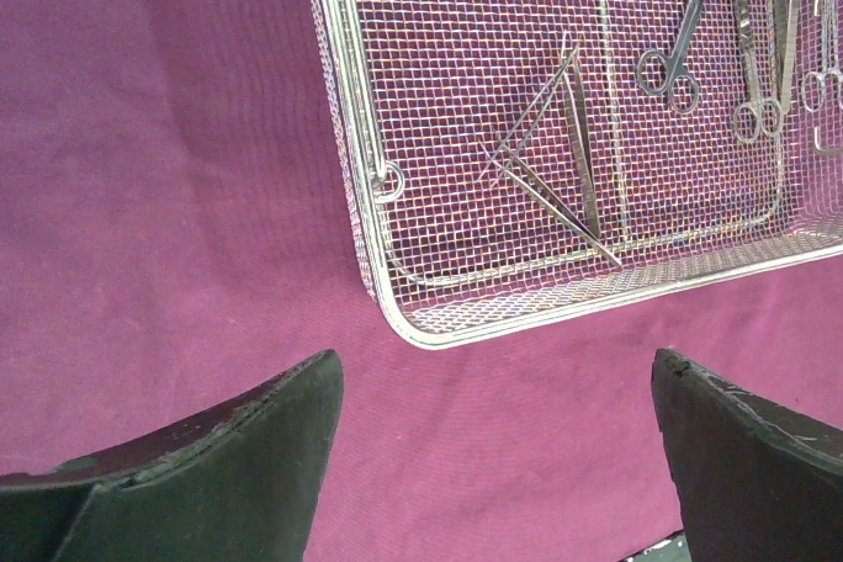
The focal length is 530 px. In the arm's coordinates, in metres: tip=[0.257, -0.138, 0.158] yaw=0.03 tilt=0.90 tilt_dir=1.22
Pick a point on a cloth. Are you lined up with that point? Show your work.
Cloth: at (170, 282)
Going straight down, the gripper lands at: (413, 328)
Error right in the picture ~ -0.096 m
Error up in the picture ~ 0.019 m
Picture right, in the arm's axes = (cos(yaw), sin(yaw)) = (cos(0.03), sin(0.03)) = (1.000, 0.030)
Picture up, in the arm's axes = (-sin(yaw), cos(yaw)) = (-0.030, 1.000)
Move = error right * picture right + error up * picture up = -0.096 * (1.000, 0.030) + 0.019 * (-0.030, 1.000) = (-0.097, 0.016) m
New position = tip + move = (0.257, -0.138) + (-0.097, 0.016) = (0.160, -0.122) m
Length of the move = sqrt((-0.097)**2 + 0.016**2) = 0.098 m
Lined up (within 0.02 m)? 0.098 >= 0.02, so no
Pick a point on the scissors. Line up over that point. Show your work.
Scissors: at (678, 74)
Going straight down, the gripper lands at: (413, 328)
Error right in the picture ~ 0.197 m
Error up in the picture ~ 0.151 m
Picture right, in the arm's axes = (cos(yaw), sin(yaw)) = (cos(0.03), sin(0.03)) = (1.000, 0.030)
Picture up, in the arm's axes = (-sin(yaw), cos(yaw)) = (-0.030, 1.000)
Move = error right * picture right + error up * picture up = 0.197 * (1.000, 0.030) + 0.151 * (-0.030, 1.000) = (0.192, 0.157) m
New position = tip + move = (0.257, -0.138) + (0.192, 0.157) = (0.449, 0.019) m
Length of the move = sqrt(0.192**2 + 0.157**2) = 0.248 m
Already lined up (within 0.02 m)? 0.248 >= 0.02, so no
